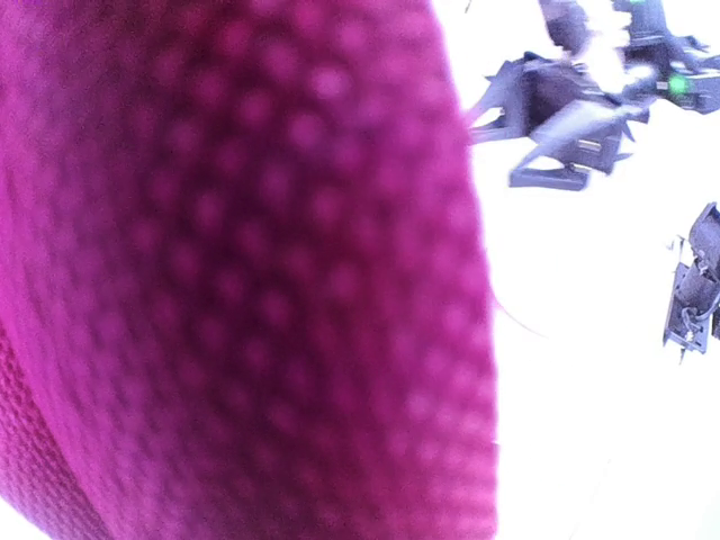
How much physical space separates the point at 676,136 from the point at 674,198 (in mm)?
118

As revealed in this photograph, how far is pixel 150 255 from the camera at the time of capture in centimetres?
5.2

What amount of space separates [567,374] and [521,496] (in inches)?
5.85

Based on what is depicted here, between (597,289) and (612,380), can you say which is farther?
(597,289)

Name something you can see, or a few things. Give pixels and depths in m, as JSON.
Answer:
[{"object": "blurred red fabric", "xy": [226, 270], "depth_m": 0.053}]

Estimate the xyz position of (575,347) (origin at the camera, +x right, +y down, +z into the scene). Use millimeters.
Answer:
(238, 85, 393)

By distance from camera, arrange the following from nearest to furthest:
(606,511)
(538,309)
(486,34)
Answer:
(606,511) → (538,309) → (486,34)

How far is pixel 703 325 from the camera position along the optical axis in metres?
0.391

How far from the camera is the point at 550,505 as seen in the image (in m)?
0.261

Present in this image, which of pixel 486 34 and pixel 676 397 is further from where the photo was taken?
pixel 486 34

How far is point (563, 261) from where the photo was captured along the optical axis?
0.501 metres

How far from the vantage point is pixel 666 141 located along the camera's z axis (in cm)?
53.0

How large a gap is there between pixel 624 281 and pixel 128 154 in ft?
1.950

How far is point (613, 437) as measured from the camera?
0.997 ft

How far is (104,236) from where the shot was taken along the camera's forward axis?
0.051 meters

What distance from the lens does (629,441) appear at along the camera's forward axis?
298 mm

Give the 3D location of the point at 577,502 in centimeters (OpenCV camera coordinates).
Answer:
(18.2, 19.5, 26.0)

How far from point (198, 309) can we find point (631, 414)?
42.3cm
